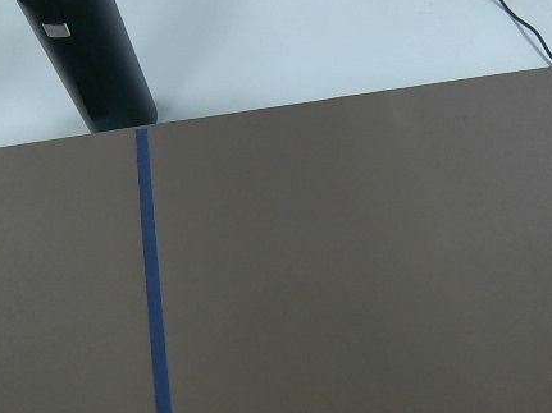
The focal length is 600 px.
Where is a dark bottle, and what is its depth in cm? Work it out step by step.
Position in the image: (82, 37)
Endpoints: (47, 52), (122, 23)
Apparent span = sqrt((122 - 47)^2 + (52 - 23)^2) = 80 px
Real span: about 6.7 cm
Distance = focal length * real span / apparent span = 600 * 6.7 / 80 = 50.2 cm
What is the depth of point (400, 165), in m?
0.481
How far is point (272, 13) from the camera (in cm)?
68.8
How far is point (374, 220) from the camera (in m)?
0.459
